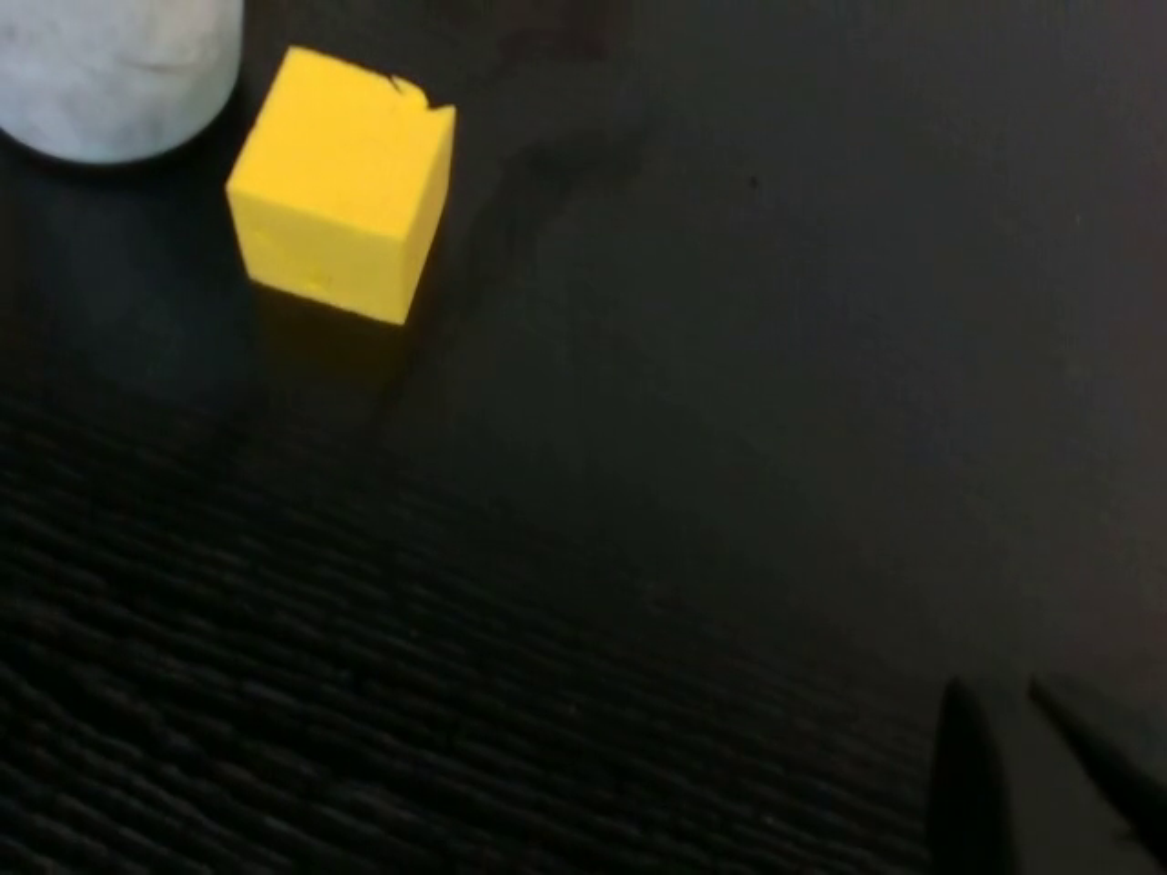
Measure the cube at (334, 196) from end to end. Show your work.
Real size: about 5.0 cm
Opposite edges: (302, 296), (375, 73)
Size in pixels = sqrt((375 - 302)^2 + (296 - 73)^2) = 235 px
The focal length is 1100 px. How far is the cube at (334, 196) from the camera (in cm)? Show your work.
Distance = focal length * real size / size in pixels = 1100 * 5.0 / 235 = 23.4 cm
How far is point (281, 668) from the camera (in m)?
0.215
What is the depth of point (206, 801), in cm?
20.4
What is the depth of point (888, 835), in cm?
22.8
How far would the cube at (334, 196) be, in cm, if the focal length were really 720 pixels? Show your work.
Distance = focal length * real size / size in pixels = 720 * 5.0 / 235 = 15.3 cm
